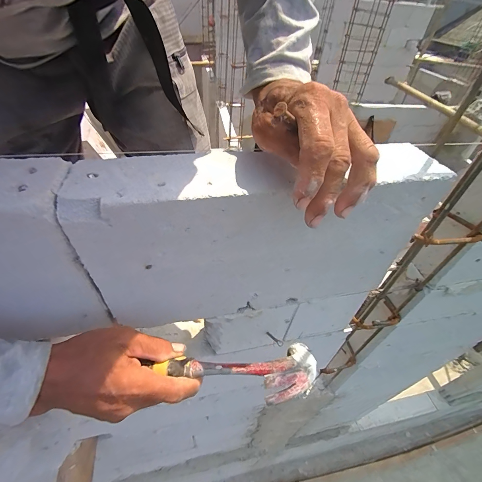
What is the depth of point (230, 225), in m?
0.279
